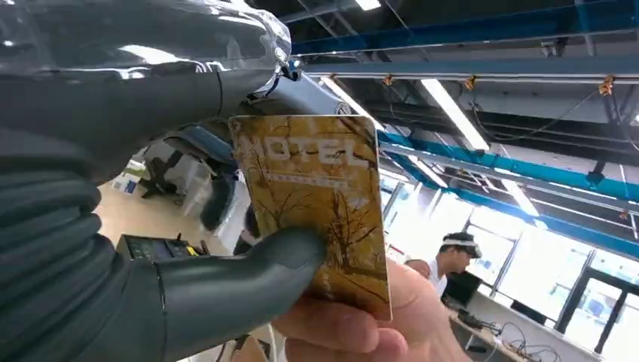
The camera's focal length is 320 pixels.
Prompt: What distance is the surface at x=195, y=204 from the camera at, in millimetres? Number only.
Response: 1190

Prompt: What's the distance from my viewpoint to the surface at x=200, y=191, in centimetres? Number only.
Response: 118.5

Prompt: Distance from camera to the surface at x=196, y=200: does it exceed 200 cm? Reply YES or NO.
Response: NO.

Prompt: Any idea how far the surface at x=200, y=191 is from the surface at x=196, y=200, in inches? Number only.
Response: 1.4

